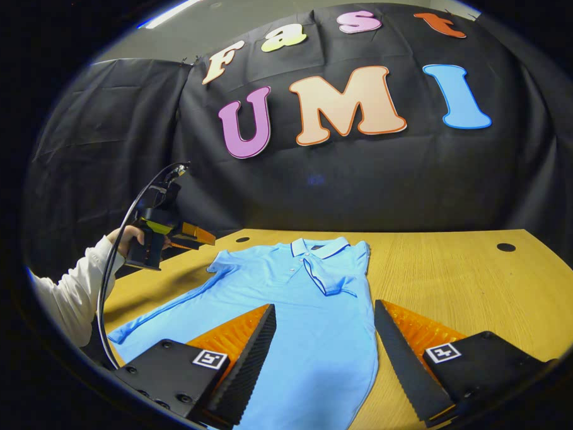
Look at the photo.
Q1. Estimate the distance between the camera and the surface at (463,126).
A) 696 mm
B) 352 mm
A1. B

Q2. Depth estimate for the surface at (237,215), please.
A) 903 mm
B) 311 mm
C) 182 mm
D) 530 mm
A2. A

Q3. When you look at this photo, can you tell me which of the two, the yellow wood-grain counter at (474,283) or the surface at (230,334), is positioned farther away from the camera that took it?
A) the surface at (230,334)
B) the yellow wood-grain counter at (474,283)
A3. B

